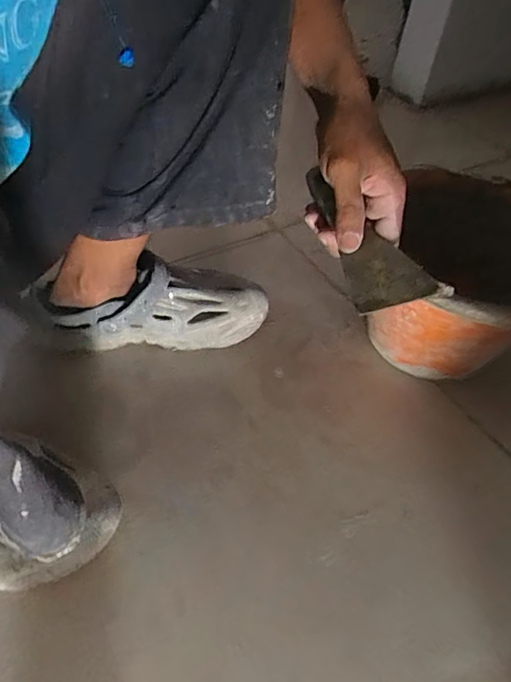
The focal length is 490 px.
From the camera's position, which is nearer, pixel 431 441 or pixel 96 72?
pixel 96 72

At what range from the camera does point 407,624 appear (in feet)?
1.292

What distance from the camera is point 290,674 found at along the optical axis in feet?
1.198

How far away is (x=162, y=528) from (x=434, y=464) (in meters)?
0.281

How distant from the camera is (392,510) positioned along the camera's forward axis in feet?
1.514

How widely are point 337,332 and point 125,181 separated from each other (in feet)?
1.086

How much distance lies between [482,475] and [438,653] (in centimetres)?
18.0

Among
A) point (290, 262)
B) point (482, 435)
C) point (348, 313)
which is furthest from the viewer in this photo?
point (290, 262)

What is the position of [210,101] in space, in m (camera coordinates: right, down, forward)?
(-0.034, -0.185, 0.376)

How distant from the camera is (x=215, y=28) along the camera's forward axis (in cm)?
33.5

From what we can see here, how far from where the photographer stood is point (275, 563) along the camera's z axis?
41.4 centimetres

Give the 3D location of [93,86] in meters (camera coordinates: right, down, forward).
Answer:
(-0.114, -0.178, 0.340)

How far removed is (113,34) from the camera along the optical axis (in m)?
0.321

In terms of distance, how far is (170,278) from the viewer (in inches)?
21.21

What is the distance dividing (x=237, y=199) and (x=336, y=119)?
13.2 cm

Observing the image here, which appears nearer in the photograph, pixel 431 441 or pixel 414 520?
pixel 414 520

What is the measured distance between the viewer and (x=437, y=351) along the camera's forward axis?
0.520 m

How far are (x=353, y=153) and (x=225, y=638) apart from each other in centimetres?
38.2

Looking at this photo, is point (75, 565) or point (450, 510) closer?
point (75, 565)

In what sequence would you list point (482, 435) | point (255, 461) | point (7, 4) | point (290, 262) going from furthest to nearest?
point (290, 262), point (482, 435), point (255, 461), point (7, 4)

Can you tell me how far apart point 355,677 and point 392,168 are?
0.385 m

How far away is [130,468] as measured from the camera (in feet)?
1.532

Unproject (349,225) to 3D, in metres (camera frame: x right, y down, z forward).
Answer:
(0.069, -0.085, 0.357)
